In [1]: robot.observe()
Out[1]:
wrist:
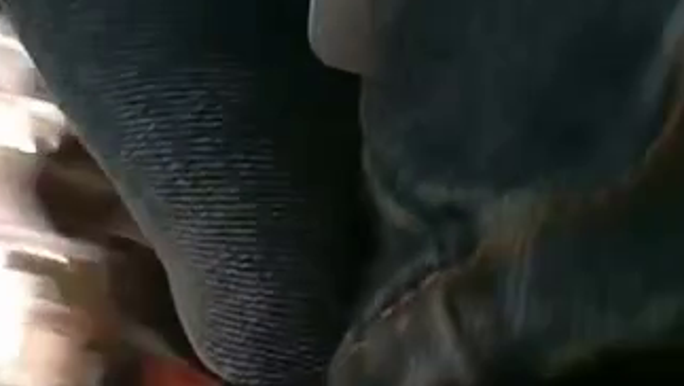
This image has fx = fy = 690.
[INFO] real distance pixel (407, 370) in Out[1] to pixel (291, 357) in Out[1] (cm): 2
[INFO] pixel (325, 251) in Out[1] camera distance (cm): 10
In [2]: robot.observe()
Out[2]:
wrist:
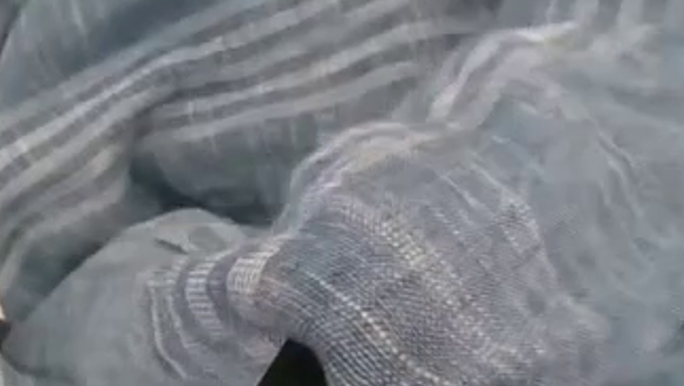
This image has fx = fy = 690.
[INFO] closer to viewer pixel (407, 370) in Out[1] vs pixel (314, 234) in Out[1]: pixel (407, 370) in Out[1]
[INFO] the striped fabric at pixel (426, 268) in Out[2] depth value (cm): 10
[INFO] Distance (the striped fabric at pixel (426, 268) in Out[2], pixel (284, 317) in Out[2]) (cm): 2
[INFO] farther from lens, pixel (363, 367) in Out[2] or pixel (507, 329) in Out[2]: pixel (507, 329) in Out[2]
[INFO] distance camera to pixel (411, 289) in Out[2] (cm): 10
